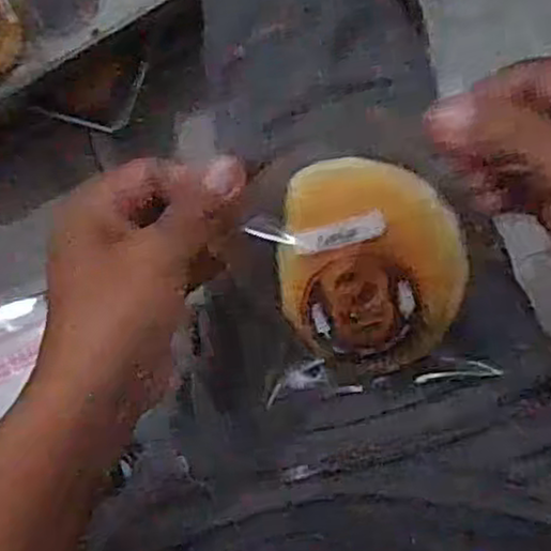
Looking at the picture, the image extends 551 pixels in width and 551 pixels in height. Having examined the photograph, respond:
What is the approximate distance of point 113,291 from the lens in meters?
0.345

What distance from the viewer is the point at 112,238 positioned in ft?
1.149

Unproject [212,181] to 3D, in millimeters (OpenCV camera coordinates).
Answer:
(-31, -46, 371)

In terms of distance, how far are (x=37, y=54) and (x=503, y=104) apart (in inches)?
22.99

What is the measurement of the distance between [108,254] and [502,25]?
75.2cm

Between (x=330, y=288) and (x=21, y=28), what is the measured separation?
58.5cm

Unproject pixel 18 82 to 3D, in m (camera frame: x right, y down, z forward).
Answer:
(-0.273, -0.205, 0.788)

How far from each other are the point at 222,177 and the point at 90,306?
0.090m

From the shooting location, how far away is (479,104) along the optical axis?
35.2cm

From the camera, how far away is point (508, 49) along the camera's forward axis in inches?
37.63

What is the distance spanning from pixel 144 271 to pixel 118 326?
29 mm

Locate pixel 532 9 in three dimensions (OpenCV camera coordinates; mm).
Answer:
(292, -308, 935)

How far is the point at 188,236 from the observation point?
1.194 feet

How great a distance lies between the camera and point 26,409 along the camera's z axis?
1.044 ft

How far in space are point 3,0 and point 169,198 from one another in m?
0.545

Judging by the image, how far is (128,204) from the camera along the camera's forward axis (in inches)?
14.05

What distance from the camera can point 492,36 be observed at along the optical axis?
96.2cm

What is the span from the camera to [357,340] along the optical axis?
368 millimetres
